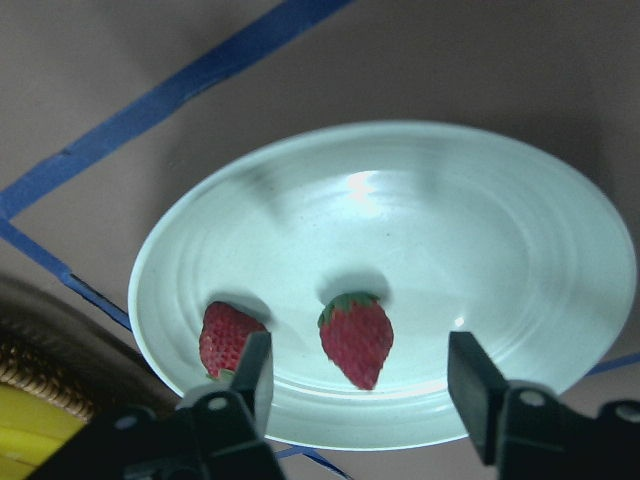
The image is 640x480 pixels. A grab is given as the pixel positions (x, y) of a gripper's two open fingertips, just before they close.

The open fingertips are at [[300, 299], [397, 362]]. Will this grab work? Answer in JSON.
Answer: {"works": true}

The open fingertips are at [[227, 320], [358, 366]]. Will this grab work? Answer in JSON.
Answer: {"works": false, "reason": "slips"}

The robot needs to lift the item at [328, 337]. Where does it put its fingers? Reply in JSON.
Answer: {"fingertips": [[297, 333], [417, 328]]}

